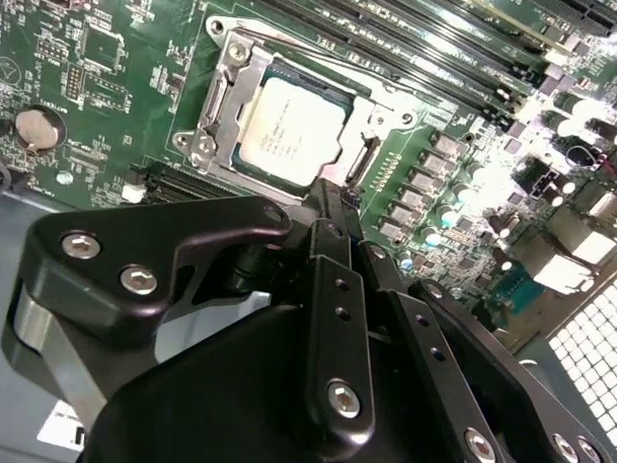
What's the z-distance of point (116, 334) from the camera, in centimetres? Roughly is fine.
7 cm.
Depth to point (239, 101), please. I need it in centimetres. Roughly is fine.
18 cm.
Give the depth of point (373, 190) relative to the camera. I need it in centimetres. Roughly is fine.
21 cm.
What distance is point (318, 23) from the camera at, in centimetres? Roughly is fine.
17 cm.
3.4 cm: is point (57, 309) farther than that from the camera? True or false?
True.
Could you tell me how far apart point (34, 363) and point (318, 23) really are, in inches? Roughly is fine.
6 in.
